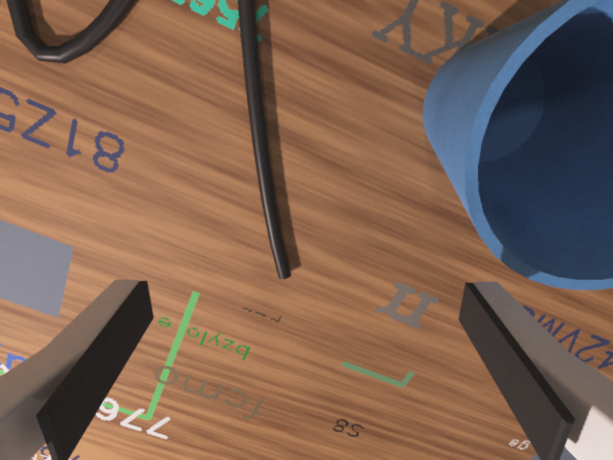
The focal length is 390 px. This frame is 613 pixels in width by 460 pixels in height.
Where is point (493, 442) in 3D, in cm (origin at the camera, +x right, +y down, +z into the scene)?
(11.7, 13.2, 24.4)

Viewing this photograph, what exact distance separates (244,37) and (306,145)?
0.159 ft

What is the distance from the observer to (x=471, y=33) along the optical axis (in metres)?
0.152

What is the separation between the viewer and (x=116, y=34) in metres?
0.155

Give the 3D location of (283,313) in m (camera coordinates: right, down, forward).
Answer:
(-0.012, 0.045, 0.208)

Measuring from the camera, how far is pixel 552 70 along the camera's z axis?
147 millimetres

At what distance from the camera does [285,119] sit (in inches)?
6.56

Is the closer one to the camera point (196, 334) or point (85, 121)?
point (85, 121)

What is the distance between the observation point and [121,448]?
0.832 ft

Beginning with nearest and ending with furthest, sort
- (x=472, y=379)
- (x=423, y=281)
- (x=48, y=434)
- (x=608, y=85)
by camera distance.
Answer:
(x=48, y=434)
(x=608, y=85)
(x=423, y=281)
(x=472, y=379)

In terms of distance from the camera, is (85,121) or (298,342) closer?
(85,121)

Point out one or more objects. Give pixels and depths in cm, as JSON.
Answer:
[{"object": "cup", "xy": [534, 142], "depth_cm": 15.9}]

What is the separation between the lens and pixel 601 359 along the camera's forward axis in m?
0.215

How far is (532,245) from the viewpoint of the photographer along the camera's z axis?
112 millimetres

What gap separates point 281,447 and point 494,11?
10.20 inches

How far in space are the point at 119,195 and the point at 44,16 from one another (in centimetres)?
7.5

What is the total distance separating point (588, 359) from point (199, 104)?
9.50 inches

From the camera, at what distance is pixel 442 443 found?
24.5cm
